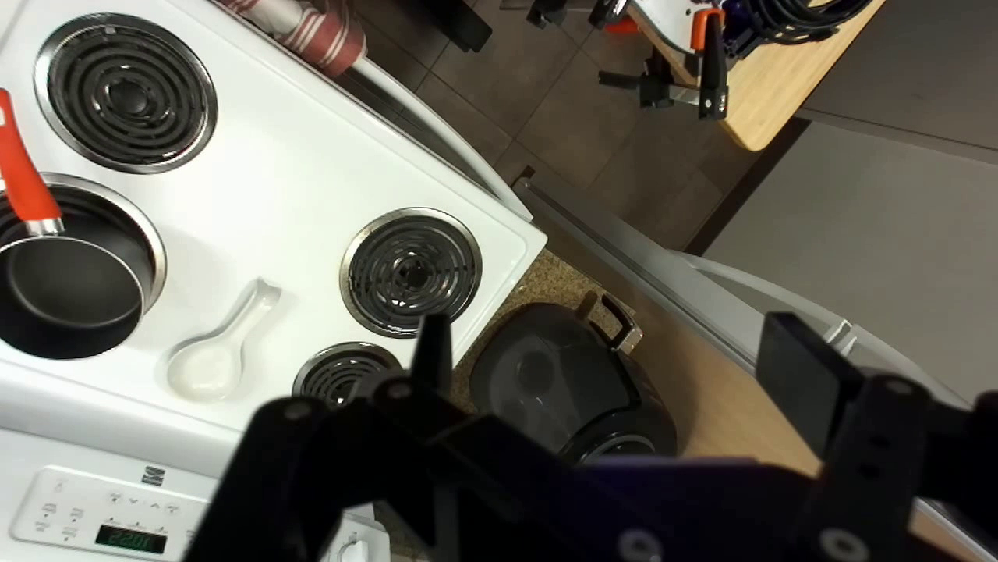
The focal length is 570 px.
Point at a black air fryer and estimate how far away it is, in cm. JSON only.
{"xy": [559, 381], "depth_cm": 99.8}
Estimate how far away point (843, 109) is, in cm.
204.3
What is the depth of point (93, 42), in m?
0.679
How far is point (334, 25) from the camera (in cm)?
82.9
